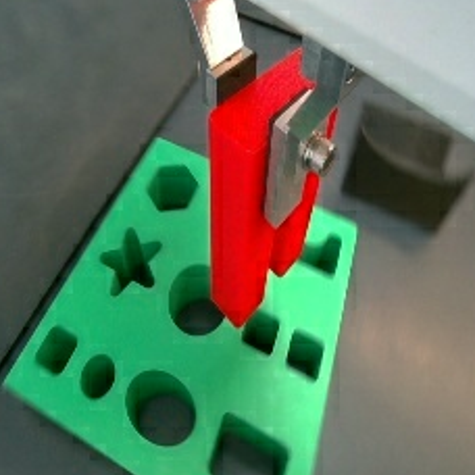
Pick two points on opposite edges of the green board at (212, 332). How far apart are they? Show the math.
Physical size ~ 22.9 cm
Opposite edges: (84, 254), (326, 401)
Apparent size = sqrt((326 - 84)**2 + (401 - 254)**2) = 283 px
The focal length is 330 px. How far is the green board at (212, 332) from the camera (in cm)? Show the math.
Distance from the camera = focal length * physical size / apparent size = 330 * 22.9 / 283 = 26.7 cm
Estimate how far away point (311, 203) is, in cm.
18.6
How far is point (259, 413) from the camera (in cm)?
24.4
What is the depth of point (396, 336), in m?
0.33
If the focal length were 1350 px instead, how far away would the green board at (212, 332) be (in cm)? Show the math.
Distance from the camera = focal length * physical size / apparent size = 1350 * 22.9 / 283 = 109.2 cm
